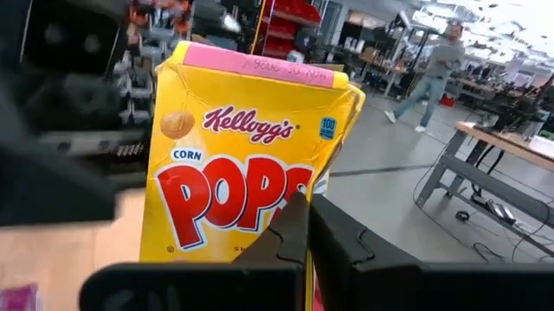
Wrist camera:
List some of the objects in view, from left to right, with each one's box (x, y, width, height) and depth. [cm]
wooden workbench: [0, 191, 145, 120]; 39.9 cm
red storage bin: [266, 37, 27, 16]; 432.1 cm
red storage bin: [269, 18, 26, 17]; 444.4 cm
red storage bin: [300, 3, 21, 19]; 459.0 cm
wooden workbench: [359, 54, 49, 43]; 563.9 cm
wooden workbench: [455, 122, 99, 50]; 182.4 cm

